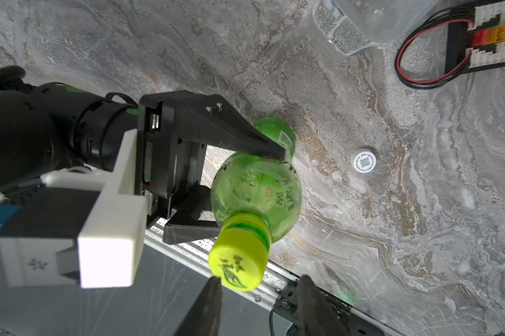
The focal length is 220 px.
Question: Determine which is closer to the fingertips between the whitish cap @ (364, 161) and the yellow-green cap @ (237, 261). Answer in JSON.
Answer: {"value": "yellow-green cap"}

